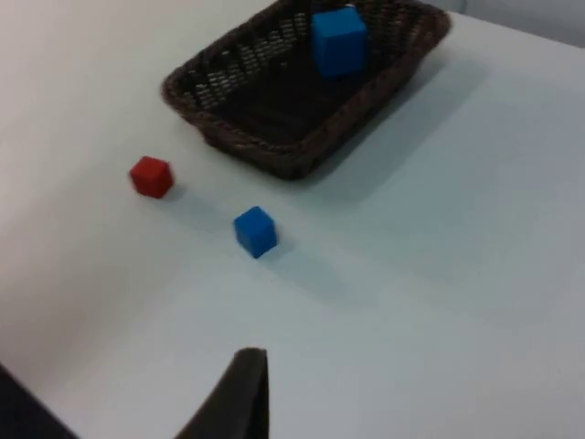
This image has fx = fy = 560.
the basket at column 275, row 155 depth estimate: 50.0 centimetres
the large blue block at column 340, row 40 depth estimate: 60.9 centimetres
the small blue block at column 256, row 230 depth estimate: 48.1 centimetres
the spot at column 406, row 201 depth estimate: 53.3 centimetres
the spot at column 58, row 88 depth estimate: 69.6 centimetres
the spot at column 536, row 62 depth estimate: 66.5 centimetres
